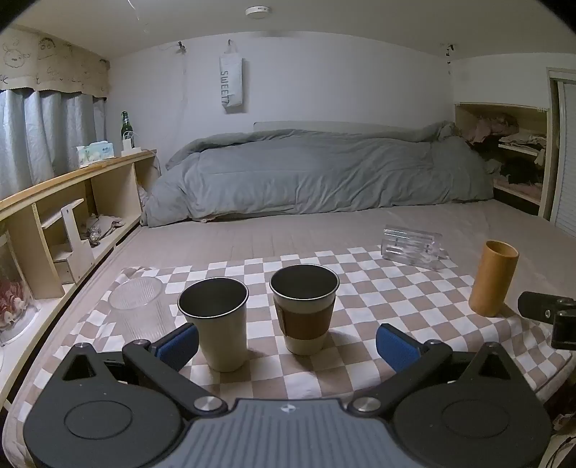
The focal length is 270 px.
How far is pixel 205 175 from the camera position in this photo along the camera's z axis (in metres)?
1.062

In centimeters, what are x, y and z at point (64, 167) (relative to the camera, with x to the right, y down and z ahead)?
(-103.8, -44.2, 87.3)

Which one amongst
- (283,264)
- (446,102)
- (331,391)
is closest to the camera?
(331,391)

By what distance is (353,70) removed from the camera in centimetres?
123.4

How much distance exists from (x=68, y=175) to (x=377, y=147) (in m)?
1.377

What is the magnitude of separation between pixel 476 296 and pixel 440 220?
74.6 cm

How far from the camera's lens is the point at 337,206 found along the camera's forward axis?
115.1cm

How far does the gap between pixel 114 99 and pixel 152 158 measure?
473 mm

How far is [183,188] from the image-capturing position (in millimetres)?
1030

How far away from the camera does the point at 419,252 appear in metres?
0.549

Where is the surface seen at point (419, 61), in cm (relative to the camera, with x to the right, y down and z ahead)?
(85.9, -130.4, 122.0)

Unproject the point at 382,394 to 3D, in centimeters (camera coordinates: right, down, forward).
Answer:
(2.6, 3.6, 6.4)

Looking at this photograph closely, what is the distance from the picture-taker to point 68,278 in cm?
54.4

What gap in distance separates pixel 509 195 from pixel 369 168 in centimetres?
93.6

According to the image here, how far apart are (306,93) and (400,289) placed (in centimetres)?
128.2

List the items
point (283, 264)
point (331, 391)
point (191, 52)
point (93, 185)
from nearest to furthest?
point (331, 391)
point (283, 264)
point (93, 185)
point (191, 52)

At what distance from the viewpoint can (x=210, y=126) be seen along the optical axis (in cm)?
128.4

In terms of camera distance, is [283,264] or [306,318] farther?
[283,264]

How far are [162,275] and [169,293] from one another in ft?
0.271

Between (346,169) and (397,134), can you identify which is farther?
(397,134)

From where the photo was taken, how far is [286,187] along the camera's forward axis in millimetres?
1107

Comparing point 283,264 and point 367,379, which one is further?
point 283,264

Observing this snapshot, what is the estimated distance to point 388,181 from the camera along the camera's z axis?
118.7 cm
